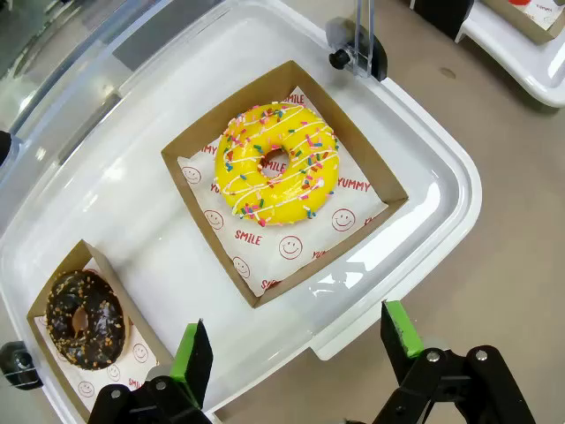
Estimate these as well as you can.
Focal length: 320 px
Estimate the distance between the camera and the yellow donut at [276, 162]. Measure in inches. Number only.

9.7

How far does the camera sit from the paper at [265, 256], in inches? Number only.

9.6

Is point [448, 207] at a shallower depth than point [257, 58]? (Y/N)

Y

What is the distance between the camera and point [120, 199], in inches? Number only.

10.6

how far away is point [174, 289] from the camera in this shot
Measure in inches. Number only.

9.8

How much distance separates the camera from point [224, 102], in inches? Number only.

9.1

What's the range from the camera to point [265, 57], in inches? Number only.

10.6

